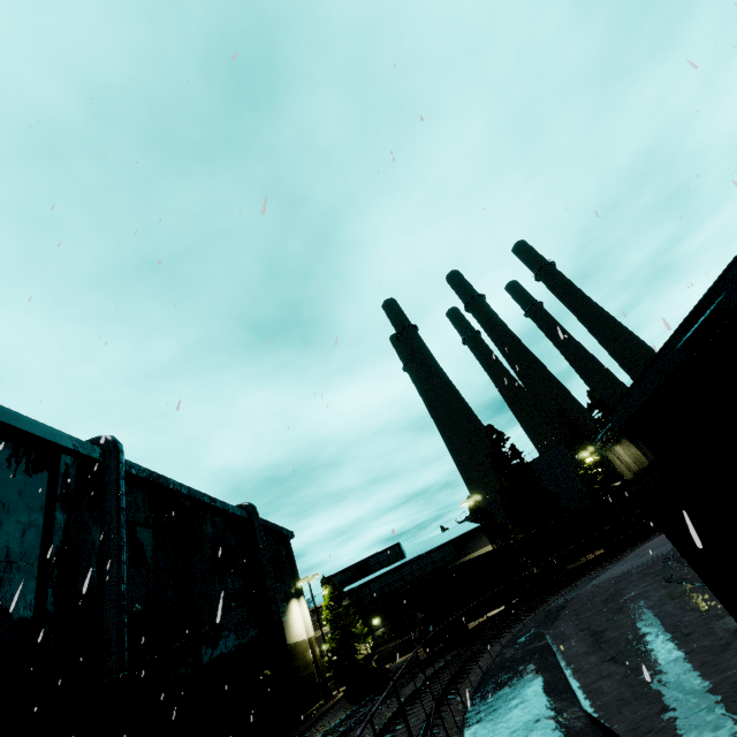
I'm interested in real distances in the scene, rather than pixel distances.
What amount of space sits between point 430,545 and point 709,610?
4093 cm

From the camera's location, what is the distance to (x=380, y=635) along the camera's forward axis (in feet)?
129

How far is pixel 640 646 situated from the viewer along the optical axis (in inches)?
352

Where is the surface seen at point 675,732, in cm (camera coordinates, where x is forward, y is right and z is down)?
(524, 437, 518)

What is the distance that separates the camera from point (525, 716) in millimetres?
8734

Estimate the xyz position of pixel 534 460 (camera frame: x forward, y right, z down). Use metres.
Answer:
(54.53, 24.62, 13.55)

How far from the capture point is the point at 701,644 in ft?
24.6

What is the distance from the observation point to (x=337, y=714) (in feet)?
74.1

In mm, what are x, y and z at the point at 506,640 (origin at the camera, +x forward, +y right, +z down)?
(19047, 7113, 14077)

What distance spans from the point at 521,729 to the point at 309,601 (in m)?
47.6

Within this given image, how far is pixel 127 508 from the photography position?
21141mm

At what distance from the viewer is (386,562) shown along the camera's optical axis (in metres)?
45.6

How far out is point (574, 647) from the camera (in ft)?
37.7

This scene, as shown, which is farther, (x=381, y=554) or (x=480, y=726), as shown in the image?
(x=381, y=554)

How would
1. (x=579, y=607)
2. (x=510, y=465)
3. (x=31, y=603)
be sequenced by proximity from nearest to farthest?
(x=31, y=603) → (x=579, y=607) → (x=510, y=465)

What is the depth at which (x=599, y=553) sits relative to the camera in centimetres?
4088

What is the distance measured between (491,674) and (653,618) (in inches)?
267

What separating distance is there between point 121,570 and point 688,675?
1959 cm

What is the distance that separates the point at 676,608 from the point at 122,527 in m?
21.5

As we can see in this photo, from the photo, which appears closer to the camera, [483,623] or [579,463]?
[483,623]

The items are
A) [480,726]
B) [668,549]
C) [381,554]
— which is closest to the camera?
[480,726]

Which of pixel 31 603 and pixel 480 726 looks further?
pixel 31 603

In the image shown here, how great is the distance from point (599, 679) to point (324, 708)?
2786cm
